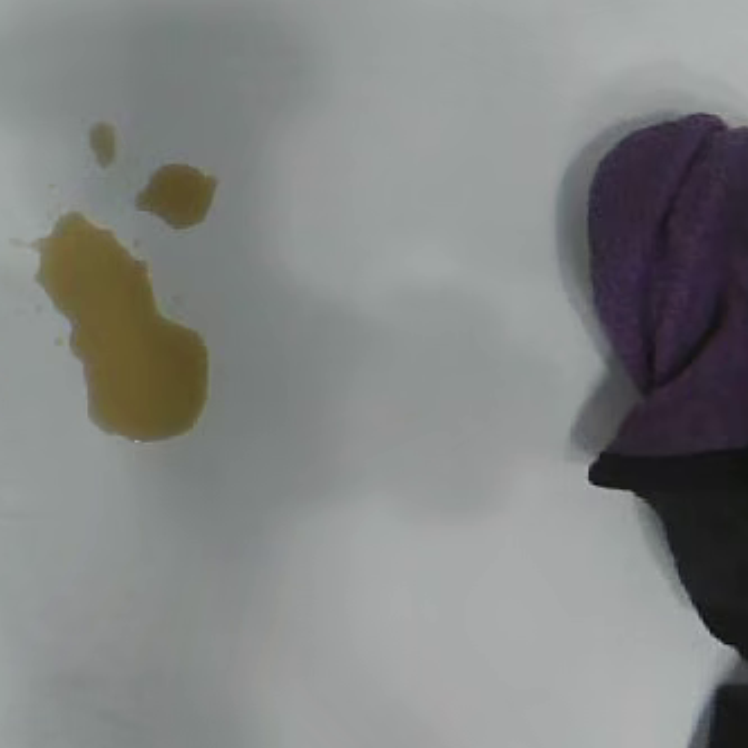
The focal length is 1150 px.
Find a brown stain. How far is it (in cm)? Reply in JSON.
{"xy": [144, 362], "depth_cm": 34.0}
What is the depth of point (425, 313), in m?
0.311
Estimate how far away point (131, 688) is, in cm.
33.9
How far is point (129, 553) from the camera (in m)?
0.341
